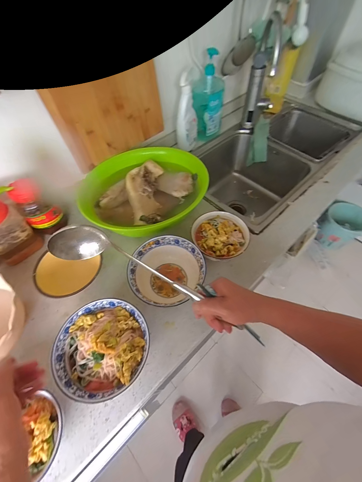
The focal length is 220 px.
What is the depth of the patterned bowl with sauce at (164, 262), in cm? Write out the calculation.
Endpoints: (126, 271), (206, 271)
Actual span ≈ 19.4 cm
Span in the image = 206 − 126 = 80 px
Distance = focal length × actual span / span in the image = 220 × 19.4 / 80 = 53.4 cm
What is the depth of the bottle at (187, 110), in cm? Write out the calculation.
Endpoints: (187, 70), (186, 151)
Actual span ≈ 28.1 cm
Span in the image = √((187 − 186)² + (151 − 70)²) = 81 px
Distance = focal length × actual span / span in the image = 220 × 28.1 / 81 = 76.3 cm
